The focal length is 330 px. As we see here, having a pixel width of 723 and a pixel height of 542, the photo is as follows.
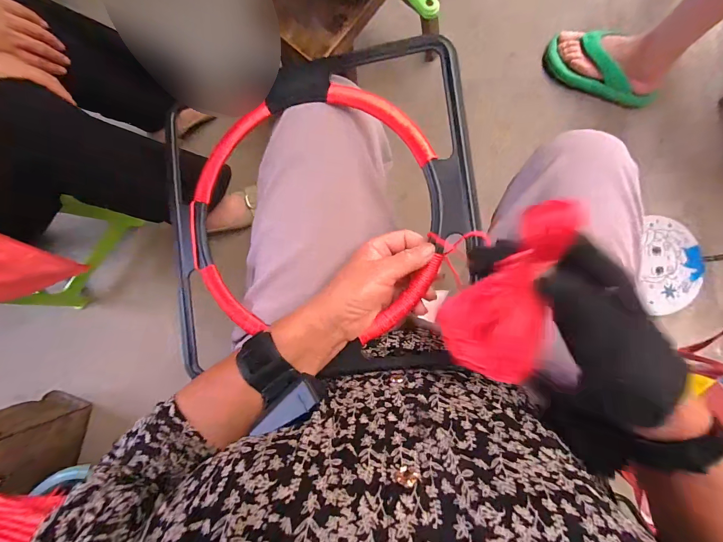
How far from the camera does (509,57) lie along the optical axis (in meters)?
0.799

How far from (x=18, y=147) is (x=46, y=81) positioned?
0.107 m

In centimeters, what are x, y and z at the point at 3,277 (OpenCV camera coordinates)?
(-69.0, 1.2, 62.8)

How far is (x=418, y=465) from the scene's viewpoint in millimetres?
196

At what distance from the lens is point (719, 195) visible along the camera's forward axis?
766 millimetres

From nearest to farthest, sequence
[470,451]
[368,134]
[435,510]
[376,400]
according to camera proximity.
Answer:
1. [435,510]
2. [470,451]
3. [376,400]
4. [368,134]

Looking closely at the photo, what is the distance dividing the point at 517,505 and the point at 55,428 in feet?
3.691

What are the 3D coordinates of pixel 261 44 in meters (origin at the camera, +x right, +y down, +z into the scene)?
(-0.160, -0.363, 0.521)

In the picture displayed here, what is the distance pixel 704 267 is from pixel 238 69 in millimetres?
1030

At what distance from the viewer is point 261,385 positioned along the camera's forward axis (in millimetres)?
278

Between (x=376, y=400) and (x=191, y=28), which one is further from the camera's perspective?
(x=191, y=28)

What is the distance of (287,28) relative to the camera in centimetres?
55.5

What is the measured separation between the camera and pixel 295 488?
0.177 meters

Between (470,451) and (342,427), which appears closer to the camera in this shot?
(470,451)

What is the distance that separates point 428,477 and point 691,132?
104.4 cm

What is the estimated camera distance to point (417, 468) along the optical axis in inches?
7.63

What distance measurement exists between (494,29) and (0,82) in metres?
0.938

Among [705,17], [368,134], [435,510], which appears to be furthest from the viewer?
[705,17]

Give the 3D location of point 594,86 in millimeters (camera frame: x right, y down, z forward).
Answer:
(540, -427, 754)

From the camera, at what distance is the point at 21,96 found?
0.471 meters

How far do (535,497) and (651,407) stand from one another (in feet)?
0.432

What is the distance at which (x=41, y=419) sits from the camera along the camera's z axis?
81.9 centimetres

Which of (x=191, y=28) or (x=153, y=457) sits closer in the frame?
(x=153, y=457)
